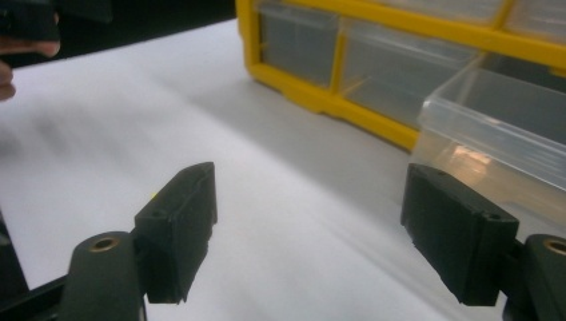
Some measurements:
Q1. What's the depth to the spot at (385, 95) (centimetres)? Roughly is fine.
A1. Around 28 cm.

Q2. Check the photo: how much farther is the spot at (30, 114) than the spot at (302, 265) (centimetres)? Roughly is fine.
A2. Around 12 cm.

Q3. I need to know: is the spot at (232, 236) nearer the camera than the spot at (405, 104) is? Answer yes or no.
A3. Yes.

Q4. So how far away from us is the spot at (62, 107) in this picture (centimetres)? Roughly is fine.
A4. Around 33 cm.

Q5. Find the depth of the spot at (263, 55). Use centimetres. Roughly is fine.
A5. Around 37 cm.

